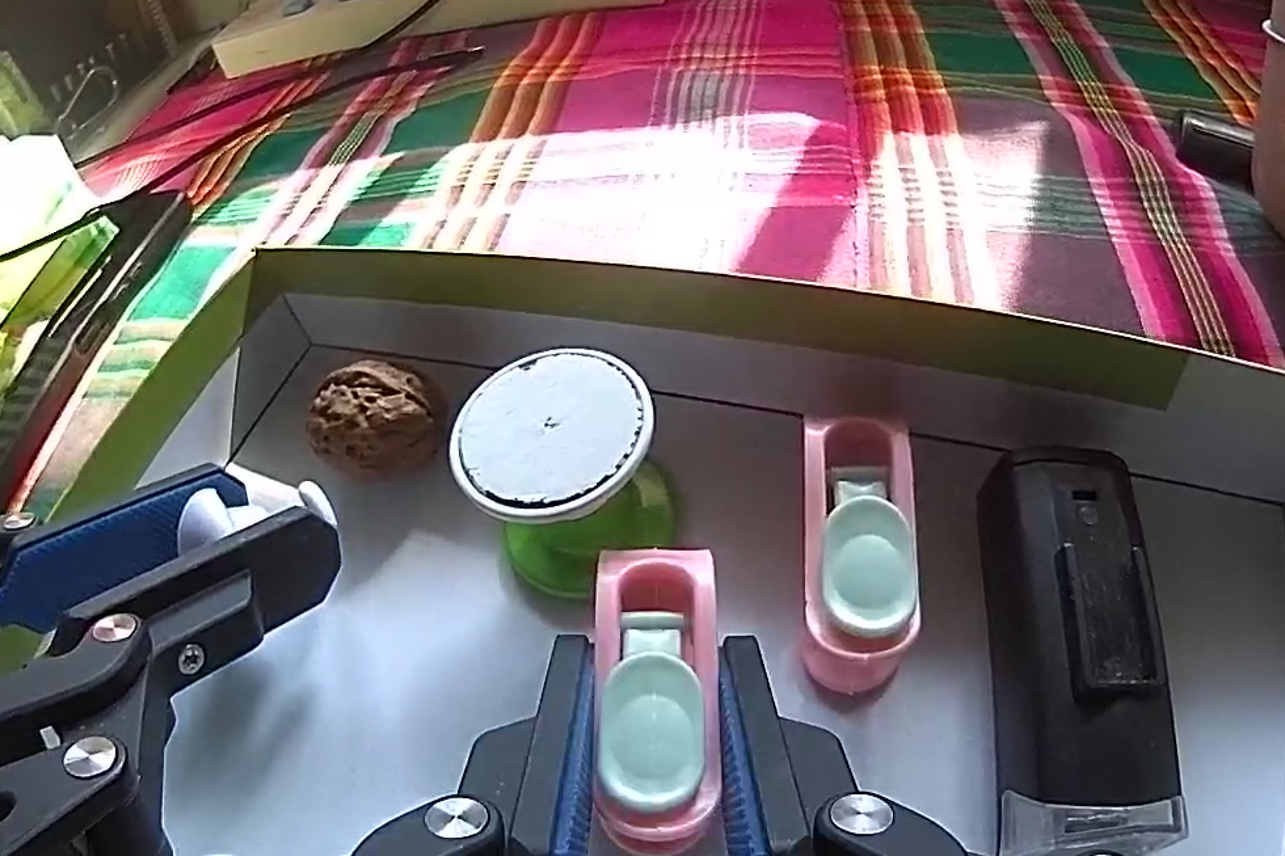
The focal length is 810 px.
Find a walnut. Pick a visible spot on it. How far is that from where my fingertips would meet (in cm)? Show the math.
Where the fingertips would meet: pixel (652, 680), depth ≈ 12.9 cm
Walnut: pixel (378, 416), depth ≈ 15.2 cm
Ahead = object depth - fingertip depth = 15.2 - 12.9 = 2.3 cm
Right of the fingertips ≈ -5.3 cm
Down from the fingertips ≈ -4.5 cm
Distance = √(ahead² + right² + down²) = √(2.3² + (-5.3)² + (-4.5)²) = 7.3 cm
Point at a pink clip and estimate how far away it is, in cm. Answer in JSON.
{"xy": [677, 582], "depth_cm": 12.0}
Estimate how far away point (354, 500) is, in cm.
16.8
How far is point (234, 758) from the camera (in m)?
0.136
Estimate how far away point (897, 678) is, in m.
0.126
